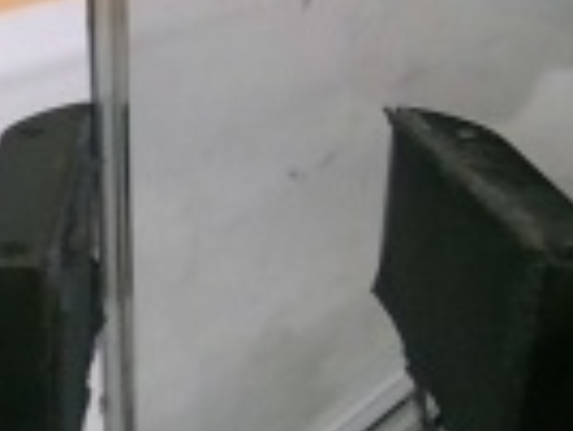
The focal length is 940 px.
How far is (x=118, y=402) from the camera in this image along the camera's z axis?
0.103m

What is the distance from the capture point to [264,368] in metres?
0.122

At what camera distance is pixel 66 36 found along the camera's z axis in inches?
12.00

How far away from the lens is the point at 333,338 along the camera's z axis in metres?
0.137

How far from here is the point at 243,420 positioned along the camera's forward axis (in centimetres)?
12.2

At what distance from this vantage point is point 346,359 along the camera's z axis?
5.66 inches

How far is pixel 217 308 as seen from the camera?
10.9 cm

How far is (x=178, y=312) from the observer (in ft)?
0.341
